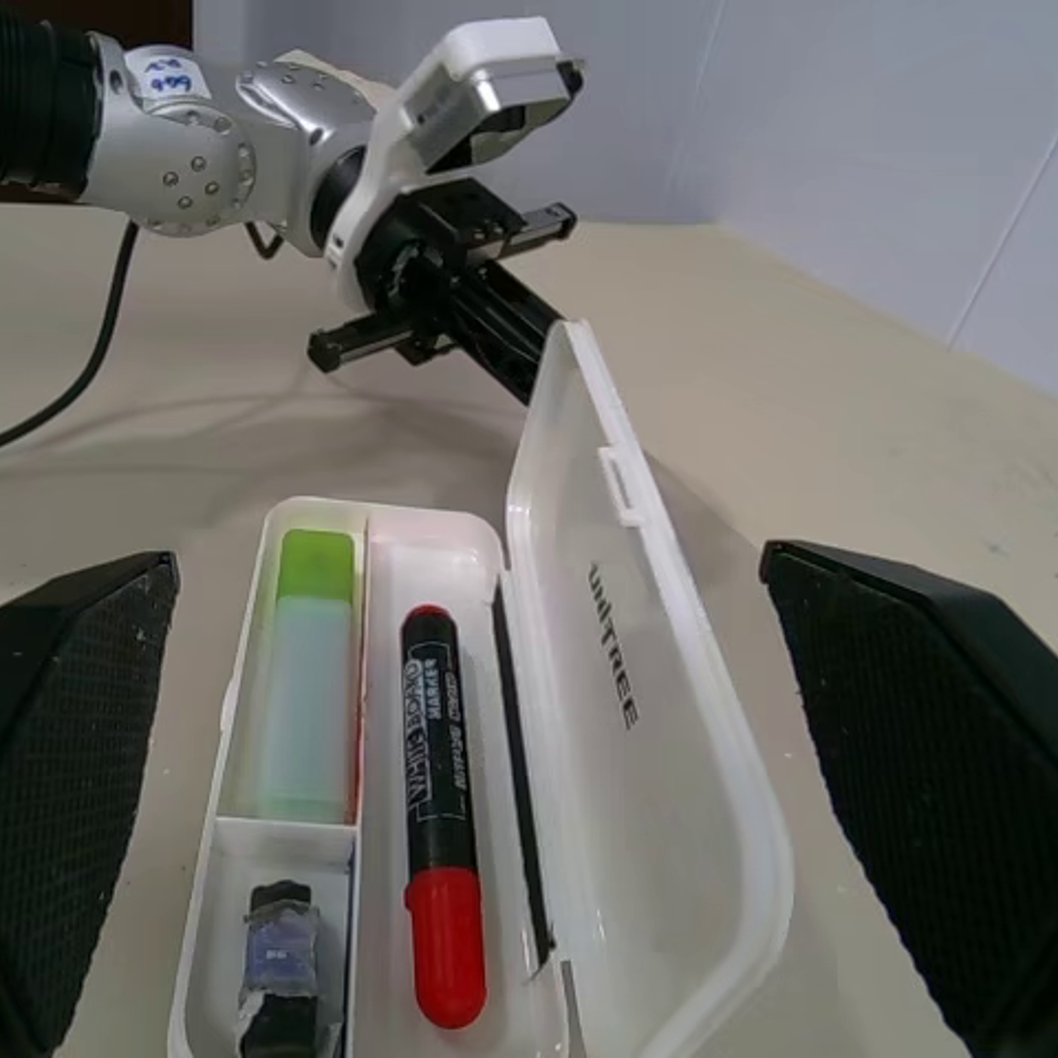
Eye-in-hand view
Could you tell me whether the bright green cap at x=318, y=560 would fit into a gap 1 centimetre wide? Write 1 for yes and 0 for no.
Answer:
0
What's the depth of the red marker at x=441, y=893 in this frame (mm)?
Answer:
222
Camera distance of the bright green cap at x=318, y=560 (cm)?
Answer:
31.3
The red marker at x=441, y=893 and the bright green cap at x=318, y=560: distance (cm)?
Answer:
12.9
